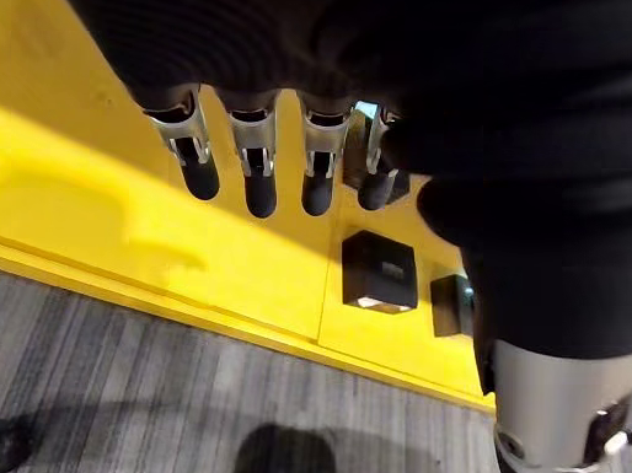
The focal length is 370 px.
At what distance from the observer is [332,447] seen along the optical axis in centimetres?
65.9

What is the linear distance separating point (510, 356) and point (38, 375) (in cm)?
58.9

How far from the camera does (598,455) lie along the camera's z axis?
0.327ft

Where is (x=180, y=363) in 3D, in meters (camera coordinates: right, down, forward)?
(-0.211, 0.198, 0.578)

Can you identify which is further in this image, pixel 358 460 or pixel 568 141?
pixel 358 460

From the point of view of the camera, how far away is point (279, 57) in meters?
0.073

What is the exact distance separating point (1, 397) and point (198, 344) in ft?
0.787

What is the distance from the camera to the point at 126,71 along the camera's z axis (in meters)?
0.085

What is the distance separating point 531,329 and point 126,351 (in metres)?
0.591

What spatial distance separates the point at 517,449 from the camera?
0.372ft

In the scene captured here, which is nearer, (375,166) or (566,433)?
(566,433)

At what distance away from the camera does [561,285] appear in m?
0.062

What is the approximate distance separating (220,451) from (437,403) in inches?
20.21

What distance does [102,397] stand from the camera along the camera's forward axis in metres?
0.514

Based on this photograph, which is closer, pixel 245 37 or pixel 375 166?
pixel 245 37

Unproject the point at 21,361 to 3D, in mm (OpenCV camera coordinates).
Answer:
(-374, 161, 484)

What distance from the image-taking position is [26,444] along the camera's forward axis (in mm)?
458

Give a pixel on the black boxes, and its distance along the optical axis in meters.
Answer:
(380, 272), 0.605 meters
